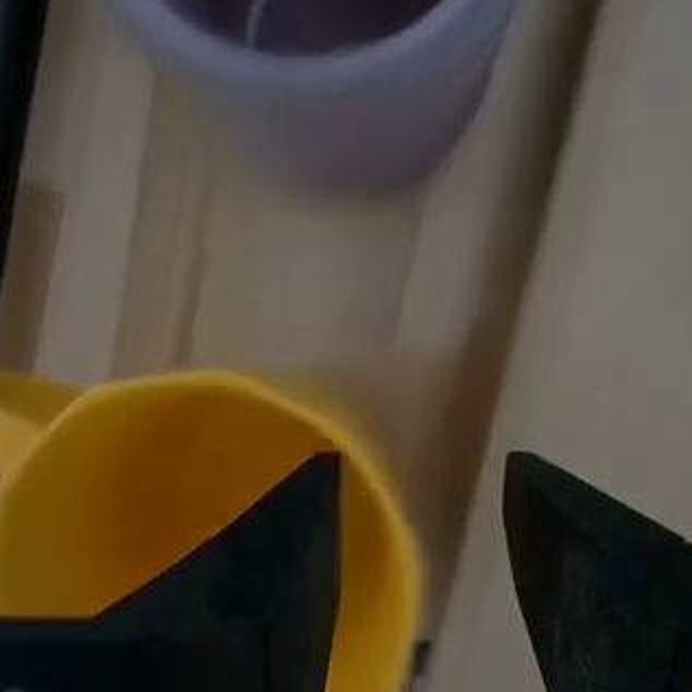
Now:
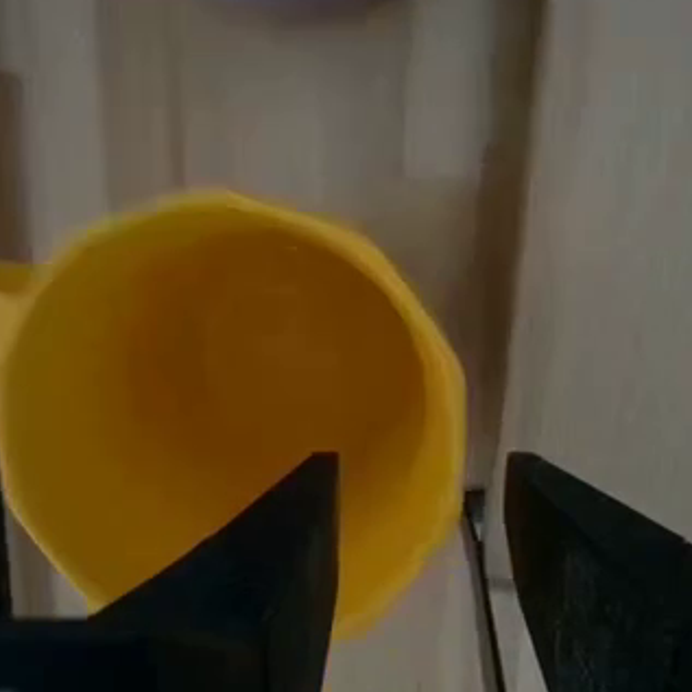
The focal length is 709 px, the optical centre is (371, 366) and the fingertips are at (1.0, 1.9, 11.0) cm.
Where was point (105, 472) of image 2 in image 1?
[77, 584]
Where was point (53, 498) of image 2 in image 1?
[26, 609]
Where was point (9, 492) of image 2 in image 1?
out of view
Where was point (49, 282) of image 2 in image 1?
[61, 421]
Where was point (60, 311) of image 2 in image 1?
[62, 446]
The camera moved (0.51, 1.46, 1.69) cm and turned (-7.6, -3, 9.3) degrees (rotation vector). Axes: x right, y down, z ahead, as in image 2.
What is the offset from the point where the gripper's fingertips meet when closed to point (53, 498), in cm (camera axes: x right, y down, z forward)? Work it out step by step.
Same point in image 1: (26, 609)
Lens distortion: small
With the camera's turn undone = (26, 609) rotated by (7.6, 3, -9.3) degrees = (117, 550)
Parallax in x = 117 - 53 = 64 px
Pixels from centre = 117 - 371 = -254 px
Depth = (focal length * move right - pixels from centre * move ahead) / parallax = (709 * 0.51 - (-254) * 1.69) / 64 = (361.59 - (-429.26)) / 64 = 790.85 / 64 = 12.4 cm
Right of the camera = (x - centre x) * depth / focal length = (53 - 371) * 12.4 / 709 = -5.6 cm
Down from the camera = (y - centre y) * depth / focal length = (498 - 366) * 12.4 / 709 = 2.3 cm
Offset = (right, down, depth) - fingertips = (-5.6, 2.3, 12.4) - (1.0, 1.9, 11.0) = (-6.6, 0.4, 1.4) cm
Between the fingers? no
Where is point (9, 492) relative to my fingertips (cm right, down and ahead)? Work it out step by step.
Same point in image 1: out of view, so can't triangulate
Estimated depth: about 12.4 cm
Right of the camera = (x - centre x) * depth / focal length = (9 - 371) * 12.4 / 709 = -6.3 cm
Down from the camera = (y - centre y) * depth / focal length = (492 - 366) * 12.4 / 709 = 2.2 cm
Offset = (right, down, depth) - fingertips = (-6.3, 2.2, 12.4) - (1.0, 1.9, 11.0) = (-7.3, 0.3, 1.4) cm
Between the fingers? no
